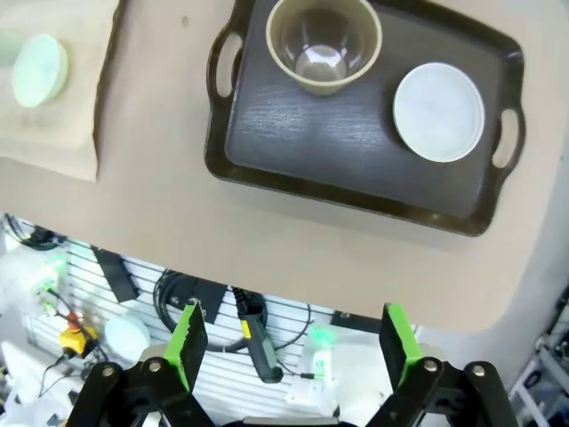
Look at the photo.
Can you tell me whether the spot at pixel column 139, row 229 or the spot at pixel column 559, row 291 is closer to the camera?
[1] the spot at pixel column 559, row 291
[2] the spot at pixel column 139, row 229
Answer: 2
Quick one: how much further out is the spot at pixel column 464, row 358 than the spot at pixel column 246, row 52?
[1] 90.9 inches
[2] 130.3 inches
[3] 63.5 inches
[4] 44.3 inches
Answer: 4
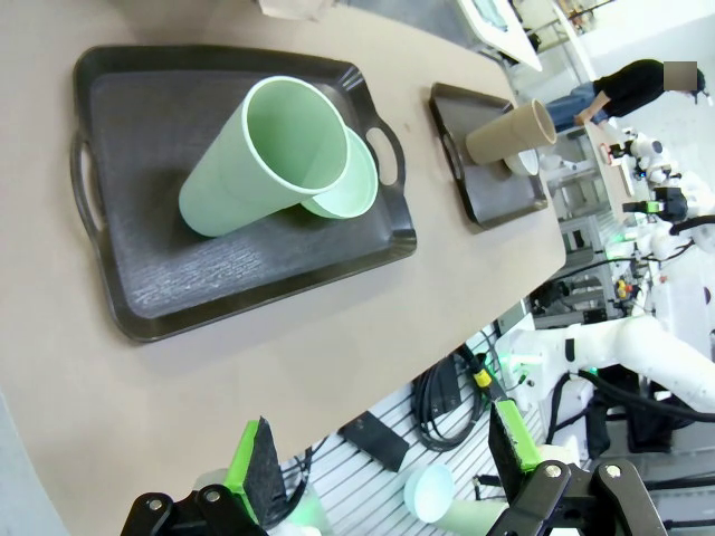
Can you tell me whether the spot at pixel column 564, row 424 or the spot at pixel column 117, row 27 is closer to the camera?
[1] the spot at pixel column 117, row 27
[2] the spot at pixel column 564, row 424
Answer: 1
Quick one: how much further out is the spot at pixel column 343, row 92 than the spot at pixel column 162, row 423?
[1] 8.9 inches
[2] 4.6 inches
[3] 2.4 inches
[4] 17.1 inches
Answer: 1
